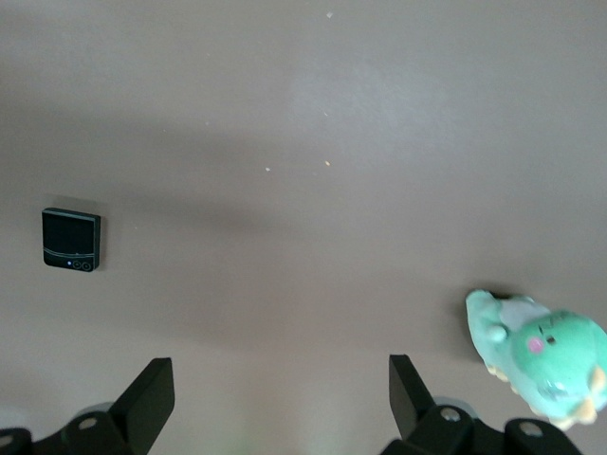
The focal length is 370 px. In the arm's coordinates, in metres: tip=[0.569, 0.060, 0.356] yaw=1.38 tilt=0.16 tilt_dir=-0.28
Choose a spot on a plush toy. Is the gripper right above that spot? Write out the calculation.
Plush toy: at (551, 353)
Where the gripper would land: (299, 202)
Error right in the image ≈ 0.280 m
Error up in the image ≈ -0.141 m
Image right, in the arm's axes = (cos(yaw), sin(yaw)) = (cos(1.38), sin(1.38)) = (0.190, 0.982)
Image up, in the arm's axes = (-sin(yaw), cos(yaw)) = (-0.982, 0.190)
Move = error right × image right + error up × image up = 0.280 × (0.190, 0.982) + (-0.141) × (-0.982, 0.190) = (0.192, 0.248) m
Goal = tip + move = (0.569, 0.060) + (0.192, 0.248) = (0.761, 0.308) m
Distance to move = √(0.192² + 0.248²) = 0.314 m
Lined up (within 0.02 m)? 0.314 ≥ 0.02, so no
